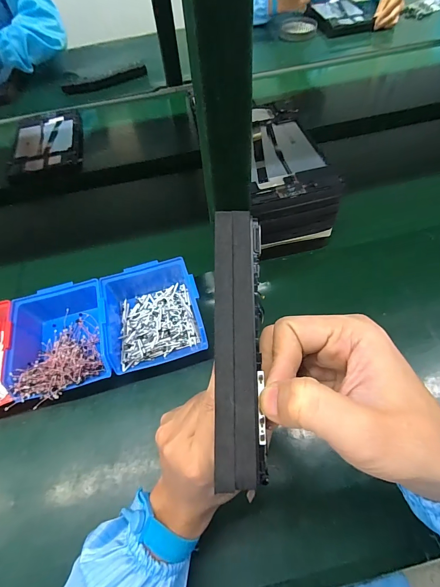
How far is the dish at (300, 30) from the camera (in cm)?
97.3
